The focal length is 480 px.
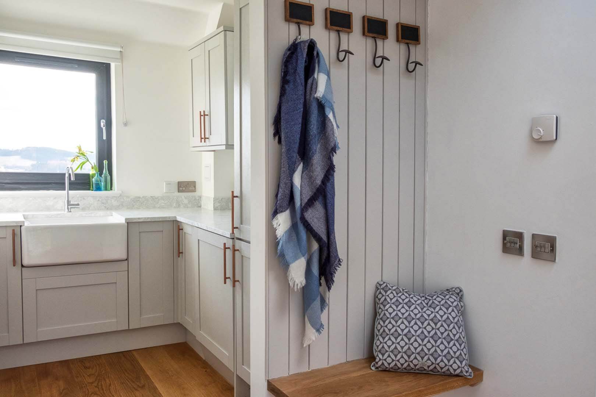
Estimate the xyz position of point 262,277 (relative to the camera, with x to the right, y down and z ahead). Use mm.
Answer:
(-130, 286, 1728)

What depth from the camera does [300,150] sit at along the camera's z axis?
1.64m

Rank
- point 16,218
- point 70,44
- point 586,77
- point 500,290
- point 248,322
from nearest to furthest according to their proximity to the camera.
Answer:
1. point 586,77
2. point 500,290
3. point 248,322
4. point 16,218
5. point 70,44

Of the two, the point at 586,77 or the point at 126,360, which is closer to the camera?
the point at 586,77

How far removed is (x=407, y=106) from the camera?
1.97m

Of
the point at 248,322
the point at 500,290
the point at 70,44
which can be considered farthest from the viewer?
the point at 70,44

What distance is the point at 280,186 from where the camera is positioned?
1642 millimetres

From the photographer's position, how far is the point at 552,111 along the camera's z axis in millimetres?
1571

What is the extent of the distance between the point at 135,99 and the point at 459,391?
295cm

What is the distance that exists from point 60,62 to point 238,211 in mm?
2086

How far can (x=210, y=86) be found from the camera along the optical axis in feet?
10.2

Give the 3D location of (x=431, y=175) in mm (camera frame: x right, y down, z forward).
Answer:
(568, -99, 2025)

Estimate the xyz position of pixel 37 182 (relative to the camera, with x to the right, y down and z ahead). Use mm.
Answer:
(-1867, -117, 3420)

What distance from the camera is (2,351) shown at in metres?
2.86

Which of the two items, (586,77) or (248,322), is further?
(248,322)

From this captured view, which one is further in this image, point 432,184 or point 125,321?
point 125,321

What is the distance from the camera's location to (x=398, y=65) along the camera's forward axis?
6.39 feet

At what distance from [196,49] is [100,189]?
1.26 m

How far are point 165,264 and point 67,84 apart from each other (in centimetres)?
155

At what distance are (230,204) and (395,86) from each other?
2.05 meters

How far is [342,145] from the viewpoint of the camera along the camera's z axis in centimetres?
182

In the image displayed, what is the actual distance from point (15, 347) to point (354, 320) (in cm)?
222

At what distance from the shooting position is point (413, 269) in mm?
2039
